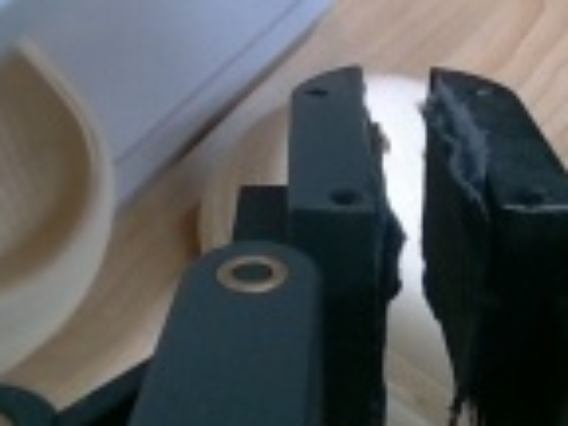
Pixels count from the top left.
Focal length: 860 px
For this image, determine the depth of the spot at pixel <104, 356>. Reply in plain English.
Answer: In camera coordinates, the spot at pixel <104, 356> has a depth of 25.6 centimeters.
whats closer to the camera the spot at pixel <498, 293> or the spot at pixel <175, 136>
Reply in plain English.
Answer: Between the spot at pixel <498, 293> and the spot at pixel <175, 136>, the one that comes first in depth is the spot at pixel <498, 293>.
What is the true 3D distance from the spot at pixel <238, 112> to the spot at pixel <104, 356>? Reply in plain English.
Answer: Measured point to point, the spot at pixel <238, 112> and the spot at pixel <104, 356> are 10.0 centimeters apart.
